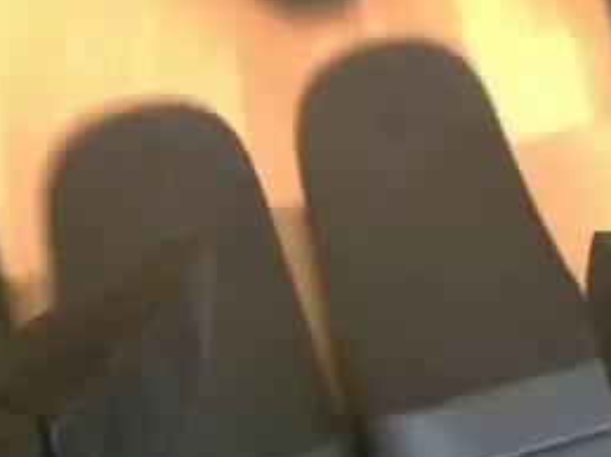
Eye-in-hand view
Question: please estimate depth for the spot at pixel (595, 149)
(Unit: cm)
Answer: Depth: 31.0 centimetres.

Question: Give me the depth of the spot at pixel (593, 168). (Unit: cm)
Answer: It's roughly 30.8 centimetres from the lens.

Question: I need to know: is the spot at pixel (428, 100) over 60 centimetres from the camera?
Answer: no

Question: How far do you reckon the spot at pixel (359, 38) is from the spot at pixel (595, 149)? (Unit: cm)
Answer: Roughly 19.9 centimetres.

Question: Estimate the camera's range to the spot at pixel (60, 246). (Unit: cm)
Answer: 25.7 centimetres, roughly.

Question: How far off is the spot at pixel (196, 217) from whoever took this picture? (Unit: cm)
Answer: Roughly 26.2 centimetres.

